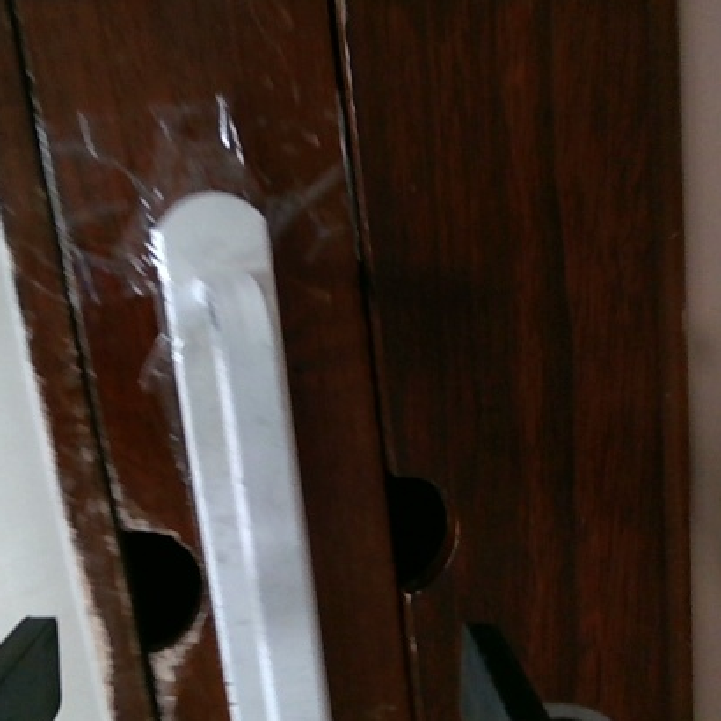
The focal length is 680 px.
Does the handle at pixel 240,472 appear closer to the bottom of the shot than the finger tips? No.
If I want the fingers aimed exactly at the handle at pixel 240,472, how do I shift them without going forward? 0.2 inches to the left, 0.8 inches up.
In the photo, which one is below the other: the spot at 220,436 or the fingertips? The fingertips.
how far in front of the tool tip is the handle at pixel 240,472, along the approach Roughly 1.2 inches.
